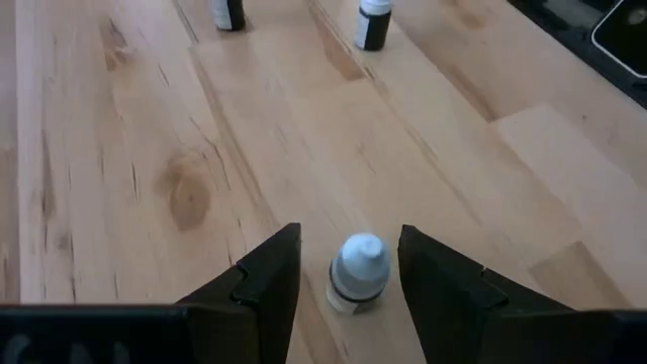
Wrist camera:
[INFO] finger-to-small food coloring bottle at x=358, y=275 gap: 0.7 in
